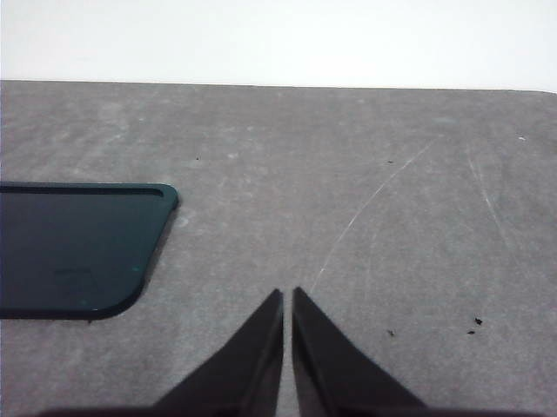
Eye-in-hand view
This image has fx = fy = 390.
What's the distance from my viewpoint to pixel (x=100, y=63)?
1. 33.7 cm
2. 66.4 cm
2. 66.4 cm
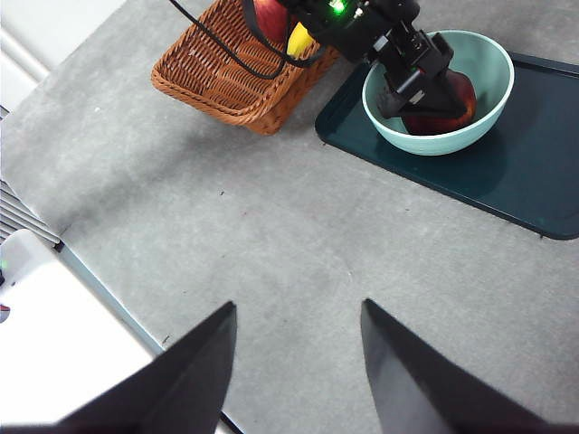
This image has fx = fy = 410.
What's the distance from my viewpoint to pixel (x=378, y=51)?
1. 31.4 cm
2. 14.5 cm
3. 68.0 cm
1. 31.4 cm
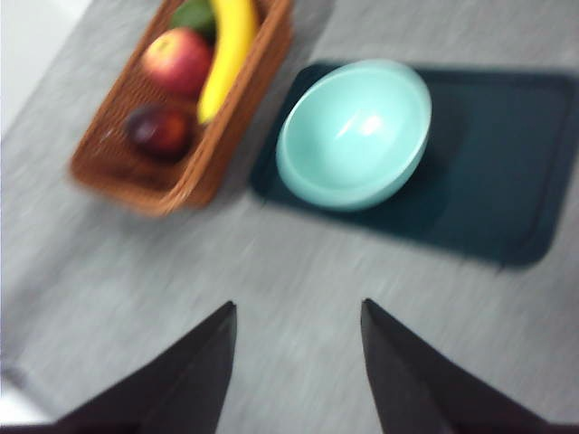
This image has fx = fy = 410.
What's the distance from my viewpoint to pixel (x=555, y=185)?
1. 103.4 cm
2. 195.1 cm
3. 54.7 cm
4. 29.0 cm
4. 29.0 cm
